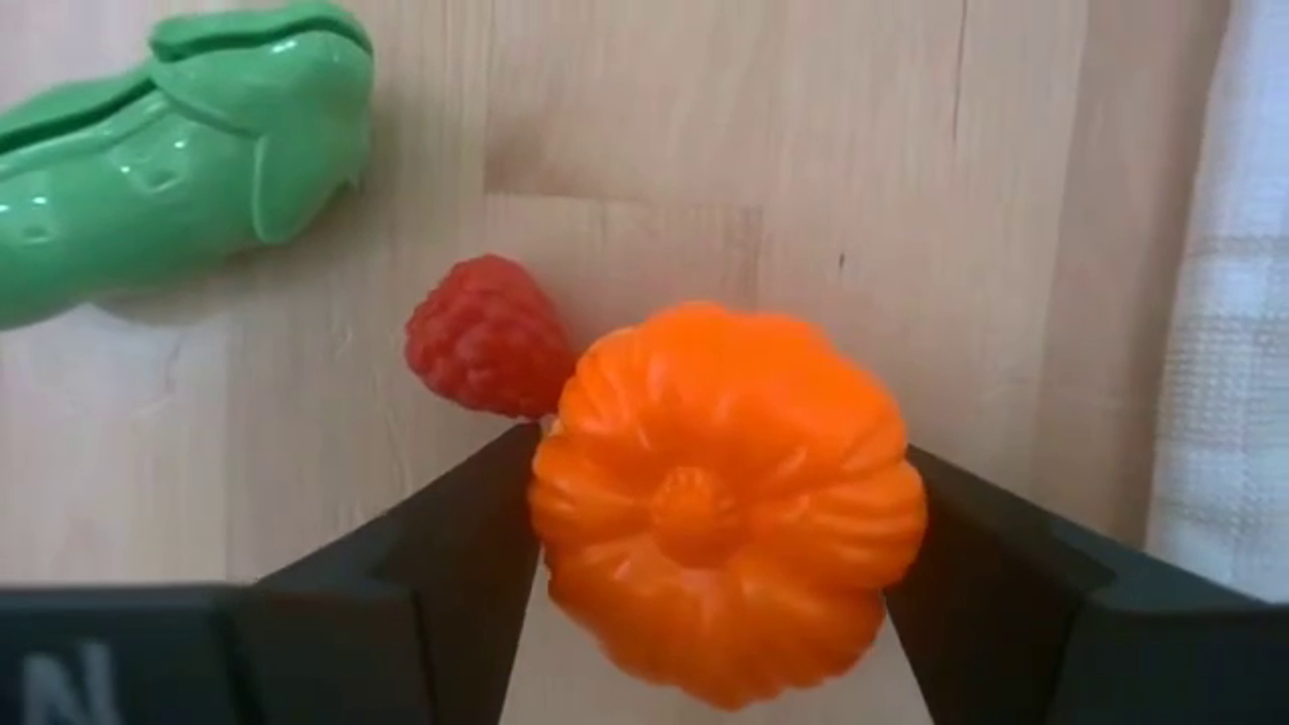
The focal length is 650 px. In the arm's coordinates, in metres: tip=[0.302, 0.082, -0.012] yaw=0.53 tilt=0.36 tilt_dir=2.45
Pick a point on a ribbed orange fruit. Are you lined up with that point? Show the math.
Ribbed orange fruit: pixel (728, 526)
Spot straight below the gripper: (704, 467)
Error right in the picture ≈ 0.004 m
Error up in the picture ≈ -0.001 m
Picture right, in the arm's axes = (cos(yaw), sin(yaw)) = (cos(0.53), sin(0.53)) = (0.863, 0.506)
Picture up, in the arm's axes = (-sin(yaw), cos(yaw)) = (-0.506, 0.863)
Move = error right · picture right + error up · picture up = 0.004 · (0.863, 0.506) + (-0.001) · (-0.506, 0.863) = (0.004, 0.001) m
Target = tip + move = (0.302, 0.082) + (0.004, 0.001) = (0.306, 0.083) m
Distance to move = √(0.004² + 0.001²) = 0.004 m
Lined up (within 0.02 m)? 0.004 < 0.02, so yes
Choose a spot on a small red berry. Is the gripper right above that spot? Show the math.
Small red berry: pixel (488, 335)
Spot straight below the gripper: (704, 467)
Error right in the picture ≈ -0.031 m
Error up in the picture ≈ 0.022 m
Picture right, in the arm's axes = (cos(yaw), sin(yaw)) = (cos(0.53), sin(0.53)) = (0.863, 0.506)
Picture up, in the arm's axes = (-sin(yaw), cos(yaw)) = (-0.506, 0.863)
Move = error right · picture right + error up · picture up = -0.031 · (0.863, 0.506) + 0.022 · (-0.506, 0.863) = (-0.038, 0.003) m
Target = tip + move = (0.302, 0.082) + (-0.038, 0.003) = (0.264, 0.085) m
Distance to move = √((-0.038)² + 0.003²) = 0.038 m
Lined up (within 0.02 m)? 0.038 ≥ 0.02, so no
